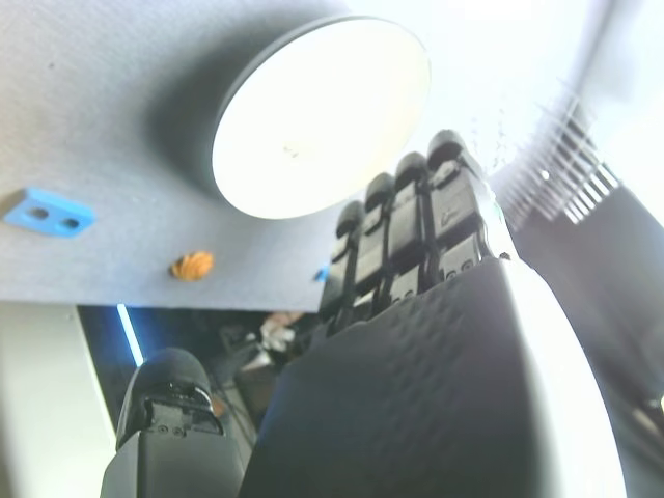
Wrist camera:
**Question:** What's the camera's distance to the point at (141, 157)?
**Answer:** 0.225 m.

**Question:** The point at (44, 416) — depth?
**Answer:** 0.417 m.

**Question:** So which is further, the point at (270, 299) or the point at (28, 217)?
**Answer:** The point at (270, 299).

**Question:** From the camera's point of view, which is nearer: the point at (78, 266) or the point at (87, 113)?
**Answer:** The point at (87, 113).

